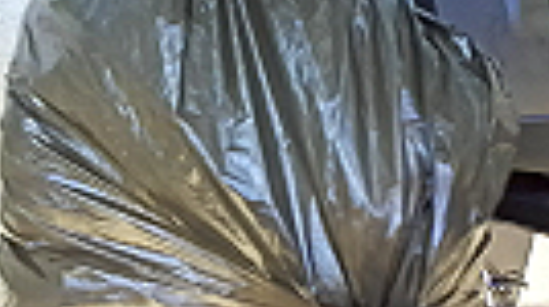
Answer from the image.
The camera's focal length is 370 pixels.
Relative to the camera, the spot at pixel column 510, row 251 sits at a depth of 20.1 inches.
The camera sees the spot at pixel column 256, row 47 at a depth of 5.4 inches.
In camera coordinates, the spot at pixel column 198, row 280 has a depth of 5.2 inches.
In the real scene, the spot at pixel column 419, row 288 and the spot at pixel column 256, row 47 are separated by 4.1 inches, point to point.
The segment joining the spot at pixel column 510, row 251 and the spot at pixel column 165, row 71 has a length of 21.8 inches.
